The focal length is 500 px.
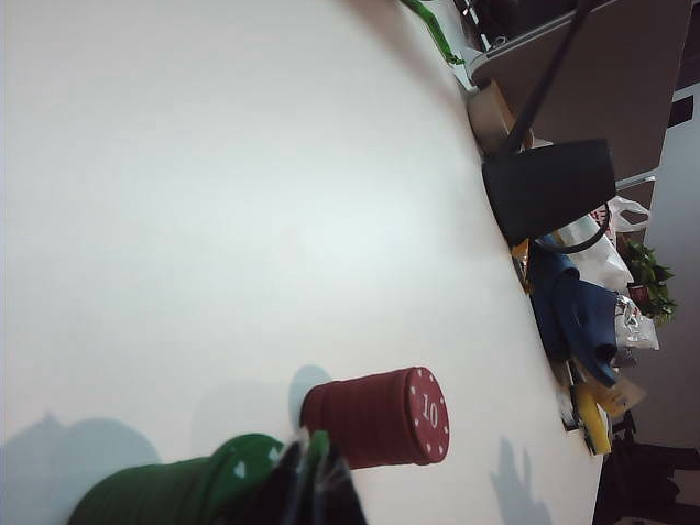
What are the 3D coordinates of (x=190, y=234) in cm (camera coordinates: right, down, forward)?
(-6.2, -1.1, 19.6)

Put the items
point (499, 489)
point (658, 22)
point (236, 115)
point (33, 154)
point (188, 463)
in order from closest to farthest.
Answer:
point (188, 463), point (33, 154), point (236, 115), point (499, 489), point (658, 22)

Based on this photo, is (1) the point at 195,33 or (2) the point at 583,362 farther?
(2) the point at 583,362

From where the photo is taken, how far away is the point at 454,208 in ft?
1.839

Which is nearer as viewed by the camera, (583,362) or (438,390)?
(438,390)

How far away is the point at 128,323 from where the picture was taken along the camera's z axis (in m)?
0.161

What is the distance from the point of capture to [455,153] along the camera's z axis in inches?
25.59

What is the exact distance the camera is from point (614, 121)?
3.620 ft

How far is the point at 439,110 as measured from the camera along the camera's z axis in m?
0.644

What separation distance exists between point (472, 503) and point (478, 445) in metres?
0.055

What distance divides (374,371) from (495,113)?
0.616 meters

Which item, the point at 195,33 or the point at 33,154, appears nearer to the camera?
the point at 33,154

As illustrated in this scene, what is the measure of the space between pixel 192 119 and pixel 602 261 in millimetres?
1007

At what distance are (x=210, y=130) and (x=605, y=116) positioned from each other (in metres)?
1.068

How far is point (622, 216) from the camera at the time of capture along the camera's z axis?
1821mm

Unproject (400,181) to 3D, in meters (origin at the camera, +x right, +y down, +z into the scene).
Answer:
(0.043, -0.070, 0.429)

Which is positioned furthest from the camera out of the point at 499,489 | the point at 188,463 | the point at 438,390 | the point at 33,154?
the point at 499,489

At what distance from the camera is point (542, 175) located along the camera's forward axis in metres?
0.733

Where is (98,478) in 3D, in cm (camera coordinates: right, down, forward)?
(-6.9, 5.9, 13.9)

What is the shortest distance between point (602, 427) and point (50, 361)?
0.916m

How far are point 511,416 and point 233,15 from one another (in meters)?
0.442

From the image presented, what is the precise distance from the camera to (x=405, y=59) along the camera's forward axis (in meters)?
0.564

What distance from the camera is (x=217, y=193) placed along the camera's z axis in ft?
0.711
